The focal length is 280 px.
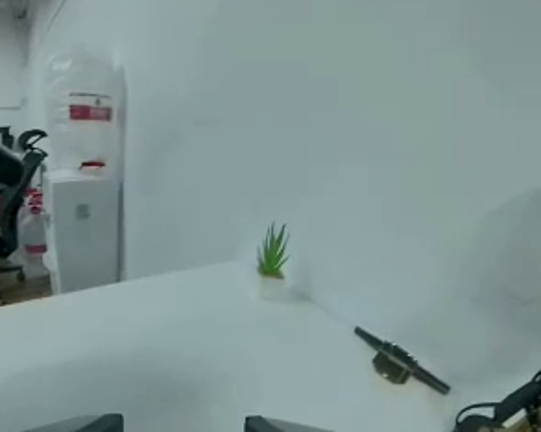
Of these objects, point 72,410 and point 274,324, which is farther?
point 274,324

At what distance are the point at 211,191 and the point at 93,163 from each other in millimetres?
663

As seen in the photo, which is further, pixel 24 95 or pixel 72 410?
pixel 24 95

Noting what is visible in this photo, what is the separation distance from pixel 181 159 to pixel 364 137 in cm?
52.1

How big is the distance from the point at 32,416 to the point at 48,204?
1048 millimetres

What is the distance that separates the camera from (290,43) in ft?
1.839

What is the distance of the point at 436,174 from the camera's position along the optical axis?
0.412 m

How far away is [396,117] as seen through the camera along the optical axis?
0.448 meters

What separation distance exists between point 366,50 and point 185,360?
1.816 ft

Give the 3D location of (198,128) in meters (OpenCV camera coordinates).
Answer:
(-0.185, -0.244, 0.753)

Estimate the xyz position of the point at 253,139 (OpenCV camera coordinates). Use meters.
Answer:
(-0.033, -0.168, 0.630)

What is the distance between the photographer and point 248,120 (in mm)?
638

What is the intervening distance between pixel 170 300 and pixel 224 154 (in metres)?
0.399

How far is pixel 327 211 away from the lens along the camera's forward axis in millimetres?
524

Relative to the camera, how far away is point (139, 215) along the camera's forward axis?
3.285ft

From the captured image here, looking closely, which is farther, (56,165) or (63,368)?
(56,165)

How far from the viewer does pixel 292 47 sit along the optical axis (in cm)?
55.9

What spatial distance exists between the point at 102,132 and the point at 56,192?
1.044 feet

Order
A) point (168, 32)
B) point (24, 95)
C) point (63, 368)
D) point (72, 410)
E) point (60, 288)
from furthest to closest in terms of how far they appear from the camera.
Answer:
1. point (24, 95)
2. point (60, 288)
3. point (168, 32)
4. point (63, 368)
5. point (72, 410)

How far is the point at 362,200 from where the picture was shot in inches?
19.07

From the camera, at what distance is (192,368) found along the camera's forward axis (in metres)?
0.288

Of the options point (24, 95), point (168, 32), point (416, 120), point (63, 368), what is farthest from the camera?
point (24, 95)

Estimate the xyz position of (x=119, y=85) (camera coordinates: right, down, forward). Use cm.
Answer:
(-59.2, -57.8, 105.1)
